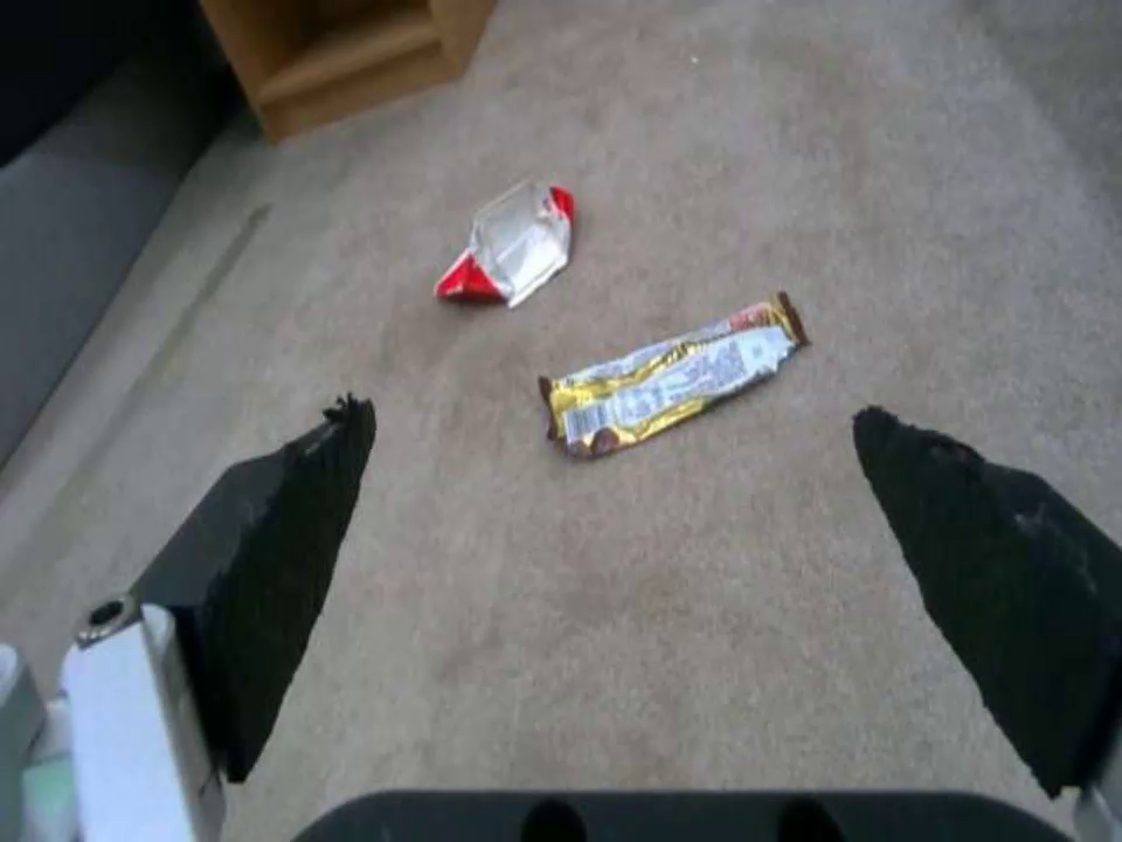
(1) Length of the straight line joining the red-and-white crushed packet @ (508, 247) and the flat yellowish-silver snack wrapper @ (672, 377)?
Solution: roughly 8.5 inches
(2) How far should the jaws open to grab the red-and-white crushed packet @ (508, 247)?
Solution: roughly 3.5 inches
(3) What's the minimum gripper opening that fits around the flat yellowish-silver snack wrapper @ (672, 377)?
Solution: roughly 2.6 inches
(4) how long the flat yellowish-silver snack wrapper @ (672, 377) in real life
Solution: roughly 8.0 inches
